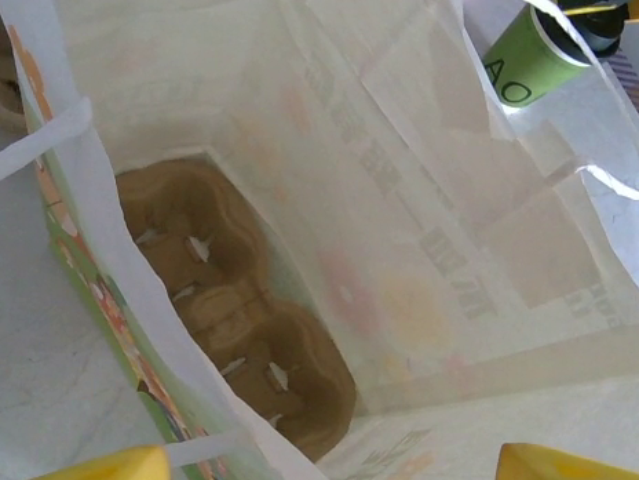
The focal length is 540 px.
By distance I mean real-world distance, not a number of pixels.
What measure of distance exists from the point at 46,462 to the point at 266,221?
0.646 feet

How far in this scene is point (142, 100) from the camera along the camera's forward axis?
27.4 cm

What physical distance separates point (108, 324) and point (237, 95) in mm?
165

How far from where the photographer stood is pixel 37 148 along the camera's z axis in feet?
0.37

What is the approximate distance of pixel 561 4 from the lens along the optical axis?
0.41m

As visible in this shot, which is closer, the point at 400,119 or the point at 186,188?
the point at 400,119

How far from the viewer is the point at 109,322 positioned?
329 millimetres

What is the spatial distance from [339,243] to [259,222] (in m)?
0.09

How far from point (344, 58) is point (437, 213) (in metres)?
0.07

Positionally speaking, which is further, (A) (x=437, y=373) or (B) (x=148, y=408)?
(B) (x=148, y=408)

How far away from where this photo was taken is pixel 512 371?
0.23m

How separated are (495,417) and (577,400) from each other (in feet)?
0.13

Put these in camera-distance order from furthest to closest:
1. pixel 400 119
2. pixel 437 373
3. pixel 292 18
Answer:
pixel 437 373 → pixel 292 18 → pixel 400 119

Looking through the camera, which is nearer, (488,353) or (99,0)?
(99,0)

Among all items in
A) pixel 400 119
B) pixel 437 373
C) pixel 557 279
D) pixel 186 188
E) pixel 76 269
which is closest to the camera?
pixel 557 279

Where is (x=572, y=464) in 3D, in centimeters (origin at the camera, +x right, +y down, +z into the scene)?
(3.8, 3.3, 7.8)

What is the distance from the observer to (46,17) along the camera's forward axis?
12.5 cm

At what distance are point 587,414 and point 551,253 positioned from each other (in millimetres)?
57

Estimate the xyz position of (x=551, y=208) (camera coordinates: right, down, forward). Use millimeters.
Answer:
(78, -10, 181)

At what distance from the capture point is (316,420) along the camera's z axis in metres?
0.35

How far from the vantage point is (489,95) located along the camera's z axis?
0.18 m

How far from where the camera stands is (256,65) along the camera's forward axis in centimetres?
27.3

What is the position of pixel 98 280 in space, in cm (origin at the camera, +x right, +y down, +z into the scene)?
(-11.3, 2.1, 27.8)
